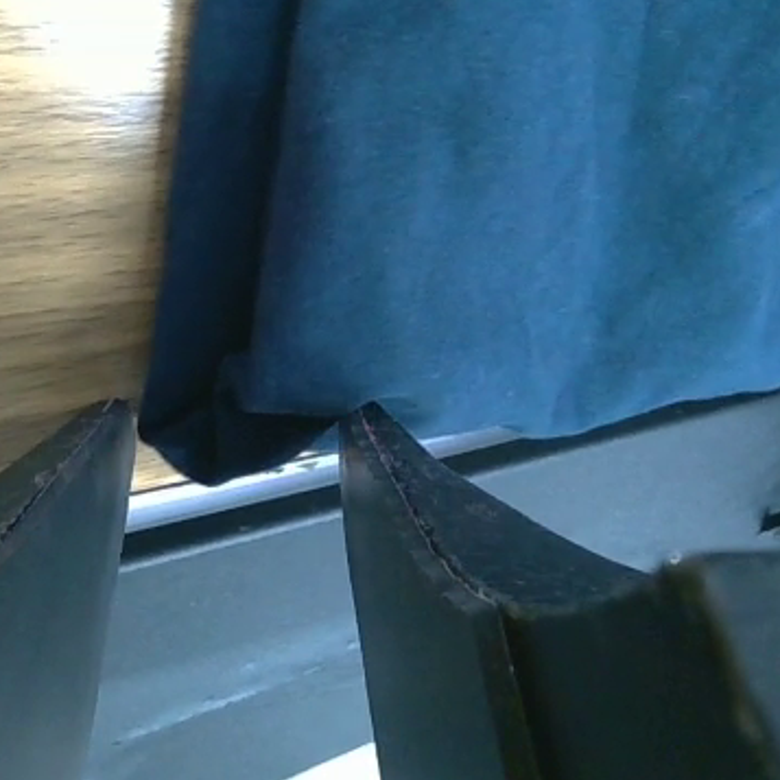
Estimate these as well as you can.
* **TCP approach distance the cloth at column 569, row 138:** 3.4 centimeters.
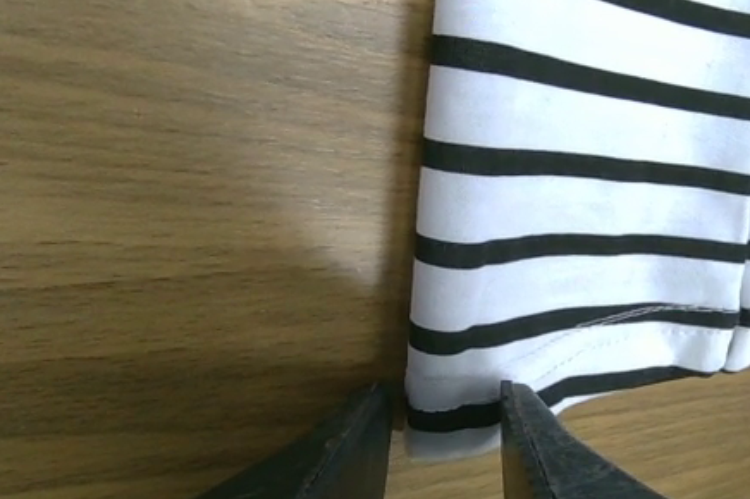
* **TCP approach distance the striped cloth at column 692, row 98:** 6.2 centimeters.
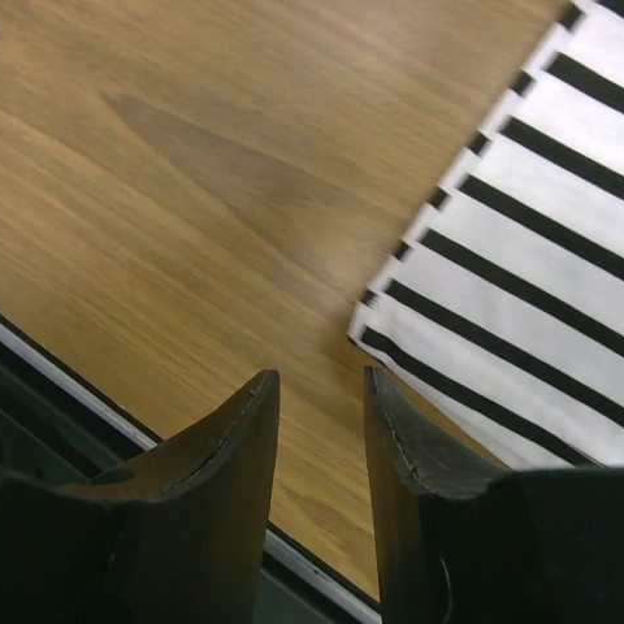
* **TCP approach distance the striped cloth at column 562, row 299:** 2.1 centimeters.
